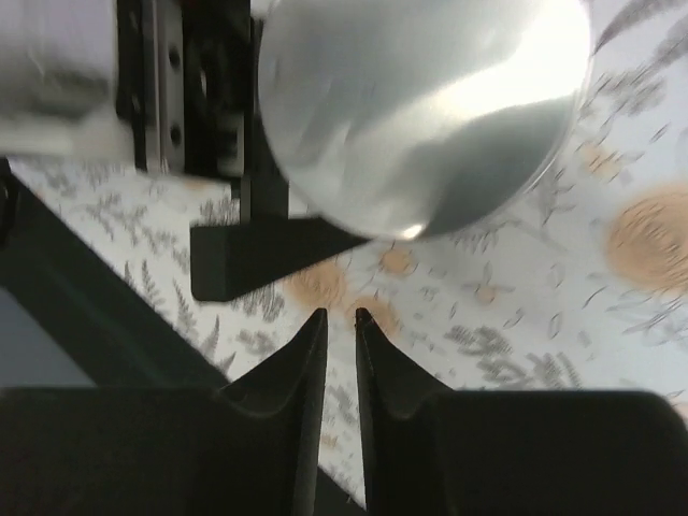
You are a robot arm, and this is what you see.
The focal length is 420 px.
The spot at (x=493, y=312) vs the spot at (x=18, y=375): is the first one farther from the camera? Yes or no?
no

Is the spot at (x=477, y=114) more in the foreground than the spot at (x=333, y=208)? Yes or no?
yes

Is it the case that the spot at (x=56, y=323) is closer to the camera than the spot at (x=387, y=60)? Yes or no?
no

What's the range from the camera to the spot at (x=406, y=52)? Use a full sentence.
The spot at (x=406, y=52) appears at a camera distance of 10.2 centimetres.

